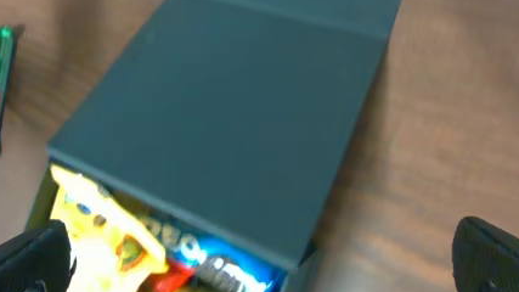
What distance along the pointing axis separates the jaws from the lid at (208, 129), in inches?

It's 6.8 in.

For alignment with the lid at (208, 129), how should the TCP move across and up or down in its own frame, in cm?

Go 3.4 cm left and 6.0 cm down.

